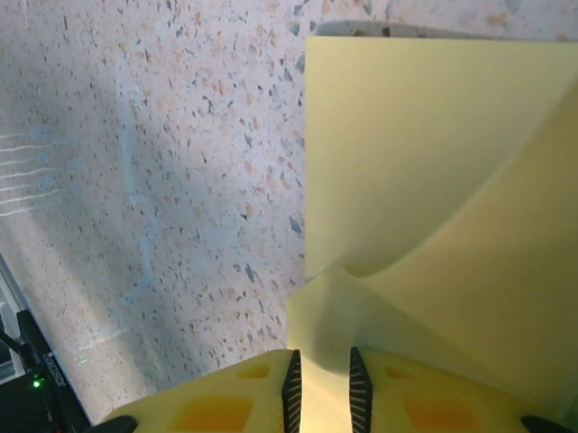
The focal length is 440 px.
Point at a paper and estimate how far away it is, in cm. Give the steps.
Location: (492, 197)
Edges: (475, 378), (499, 42)
Apparent size = sqrt((499 - 475)^2 + (378 - 42)^2) = 337 px
Real size ≈ 5.3 cm
Distance from the camera = focal length * real size / apparent size = 440 * 5.3 / 337 = 6.9 cm
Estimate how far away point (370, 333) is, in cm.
8.9
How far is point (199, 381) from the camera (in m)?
0.073
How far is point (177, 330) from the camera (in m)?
0.166
